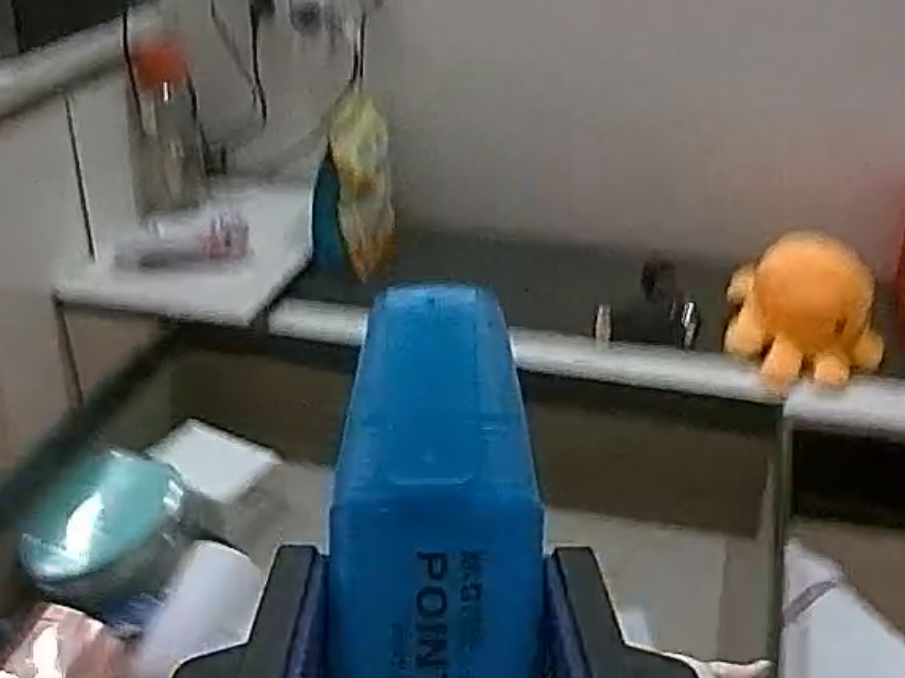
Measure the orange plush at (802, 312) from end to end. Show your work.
Actual size ≈ 15.4 cm
Edges: (800, 233), (804, 368)
Size in pixels = √((804 − 800)² + (368 − 233)²) = 135 px
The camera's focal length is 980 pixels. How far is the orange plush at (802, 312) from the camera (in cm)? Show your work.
Depth = focal length × actual size / size in pixels = 980 × 15.4 / 135 = 111.8 cm
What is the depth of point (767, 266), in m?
1.076
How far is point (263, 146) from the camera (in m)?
1.454
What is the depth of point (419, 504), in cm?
10.5
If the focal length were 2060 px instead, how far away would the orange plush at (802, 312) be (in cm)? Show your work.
Depth = focal length × actual size / size in pixels = 2060 × 15.4 / 135 = 235.0 cm
